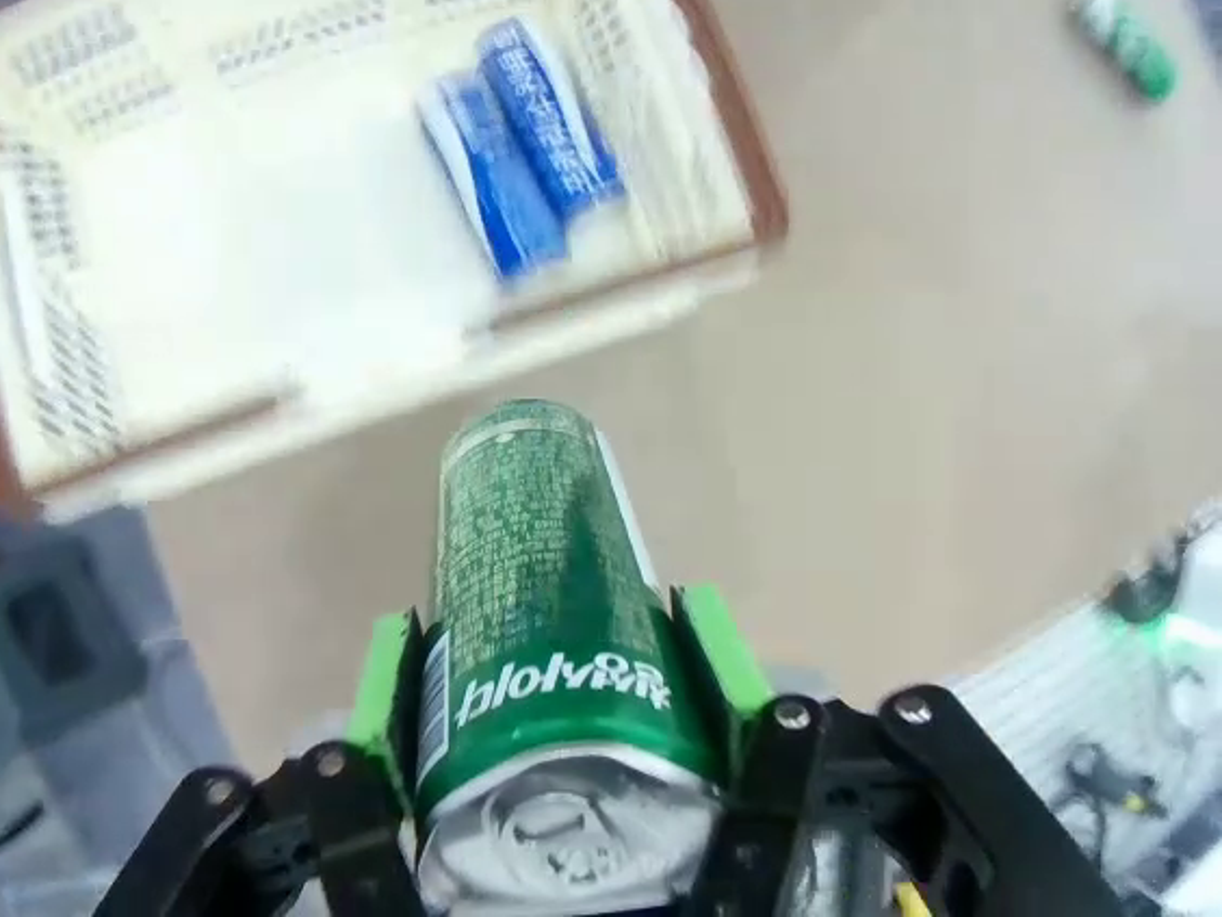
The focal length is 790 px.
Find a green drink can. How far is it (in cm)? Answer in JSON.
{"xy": [564, 792], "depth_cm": 10.3}
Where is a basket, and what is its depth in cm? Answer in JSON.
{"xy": [209, 235], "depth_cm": 50.8}
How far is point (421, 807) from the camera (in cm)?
10.7
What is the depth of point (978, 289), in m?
0.566
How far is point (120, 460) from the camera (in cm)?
30.5
